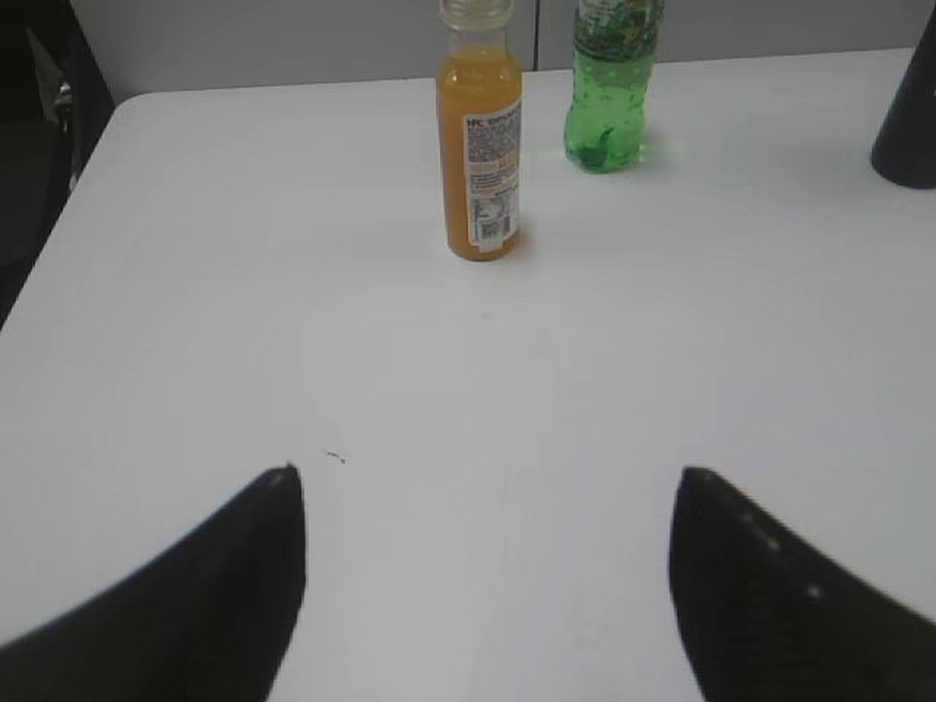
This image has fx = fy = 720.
Prompt: In gripper terms, how much left/right and up/down until the tool tip points at the bottle at pixel [478, 84]?
Response: left: 0.000 m / up: 0.060 m

Prompt: What advance is still needed to bring the fingertips level with the bottle at pixel [478, 84]?
Response: about 0.333 m

